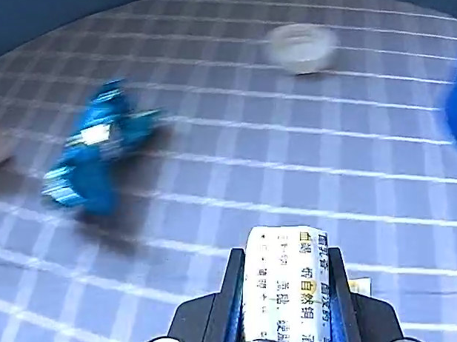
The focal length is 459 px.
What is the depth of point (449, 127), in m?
0.23
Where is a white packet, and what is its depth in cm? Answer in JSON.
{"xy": [285, 301], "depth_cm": 9.1}
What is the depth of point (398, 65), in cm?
27.7
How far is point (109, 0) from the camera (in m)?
0.34
